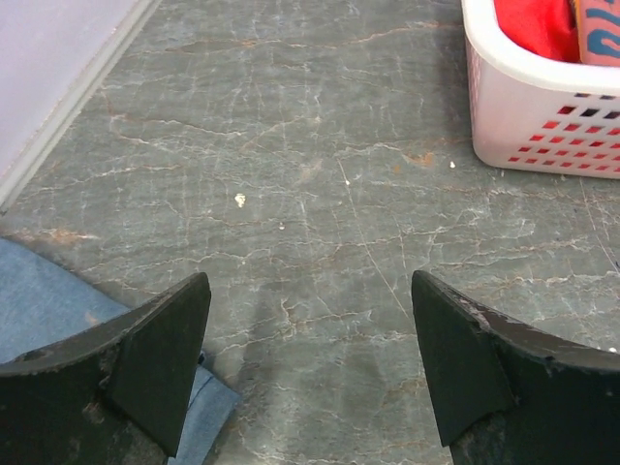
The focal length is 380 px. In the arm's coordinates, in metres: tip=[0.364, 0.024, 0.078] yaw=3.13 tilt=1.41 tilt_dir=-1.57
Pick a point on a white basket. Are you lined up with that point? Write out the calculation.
White basket: at (545, 115)
Going straight down, the gripper lands at: (314, 328)
Offset right in the image ~ 0.114 m
Offset up in the image ~ 0.080 m
Image right, in the arm's axes = (cos(yaw), sin(yaw)) = (cos(3.13), sin(3.13)) = (-1.000, 0.012)
Image up, in the arm's axes = (-sin(yaw), cos(yaw)) = (-0.012, -1.000)
Move = offset right * image right + offset up * image up = 0.114 * (-1.000, 0.012) + 0.080 * (-0.012, -1.000) = (-0.115, -0.079) m
Goal = tip + move = (0.364, 0.024) + (-0.115, -0.079) = (0.249, -0.055) m
Distance to move = sqrt((-0.115)**2 + (-0.079)**2) = 0.140 m
Lined up (within 0.02 m)? 0.140 >= 0.02, so no
